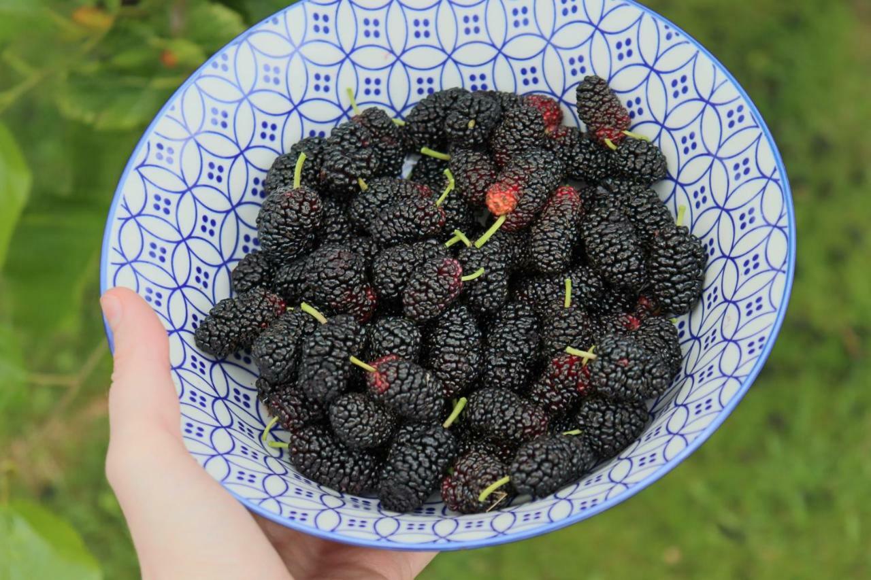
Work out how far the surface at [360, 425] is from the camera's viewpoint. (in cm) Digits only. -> 28.9
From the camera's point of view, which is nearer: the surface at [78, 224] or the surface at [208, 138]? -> surface at [208, 138]
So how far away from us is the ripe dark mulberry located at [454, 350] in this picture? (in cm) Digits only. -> 30.2
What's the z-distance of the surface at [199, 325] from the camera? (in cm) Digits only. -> 31.4
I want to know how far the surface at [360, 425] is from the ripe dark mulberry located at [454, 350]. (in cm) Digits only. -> 3.4
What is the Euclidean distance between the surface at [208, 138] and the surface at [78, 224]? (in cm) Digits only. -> 8.2
